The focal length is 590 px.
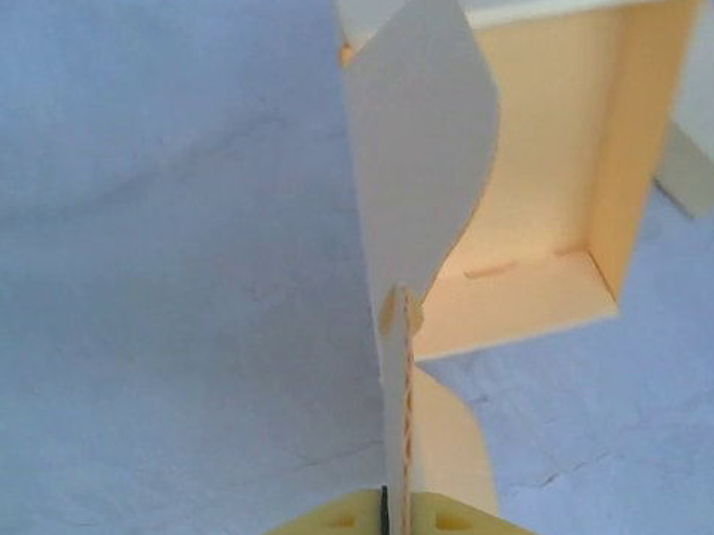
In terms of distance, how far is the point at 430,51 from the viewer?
0.347 feet

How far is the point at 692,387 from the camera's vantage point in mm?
350

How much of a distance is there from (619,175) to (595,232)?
36 mm

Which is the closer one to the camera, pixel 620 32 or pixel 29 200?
pixel 620 32

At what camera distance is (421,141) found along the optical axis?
95mm

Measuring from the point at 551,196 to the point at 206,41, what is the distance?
0.666 ft

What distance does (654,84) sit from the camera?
0.649 feet

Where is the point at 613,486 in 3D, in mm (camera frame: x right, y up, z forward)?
(139, -119, 303)

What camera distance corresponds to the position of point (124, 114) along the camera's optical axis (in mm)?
294

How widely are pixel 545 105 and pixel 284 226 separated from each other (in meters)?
0.140

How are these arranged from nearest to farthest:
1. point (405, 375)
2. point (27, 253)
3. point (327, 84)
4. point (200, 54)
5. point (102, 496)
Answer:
point (405, 375) < point (102, 496) < point (27, 253) < point (200, 54) < point (327, 84)

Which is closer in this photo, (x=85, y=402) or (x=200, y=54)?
(x=85, y=402)

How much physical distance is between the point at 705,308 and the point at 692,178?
9.0 cm

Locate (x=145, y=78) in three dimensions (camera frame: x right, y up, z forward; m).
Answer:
(-0.105, 0.094, 0.305)

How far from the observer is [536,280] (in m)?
0.271

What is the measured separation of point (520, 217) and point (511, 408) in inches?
4.20

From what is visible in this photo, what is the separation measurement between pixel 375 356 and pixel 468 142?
210 millimetres

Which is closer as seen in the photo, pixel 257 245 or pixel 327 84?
pixel 257 245

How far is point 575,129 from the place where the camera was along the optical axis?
228mm

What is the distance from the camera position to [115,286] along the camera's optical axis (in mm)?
260

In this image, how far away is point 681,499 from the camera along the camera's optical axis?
0.315 meters

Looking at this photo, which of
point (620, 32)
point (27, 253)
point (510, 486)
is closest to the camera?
point (620, 32)

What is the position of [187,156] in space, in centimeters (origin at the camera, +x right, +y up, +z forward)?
(-8.3, 5.4, 29.6)
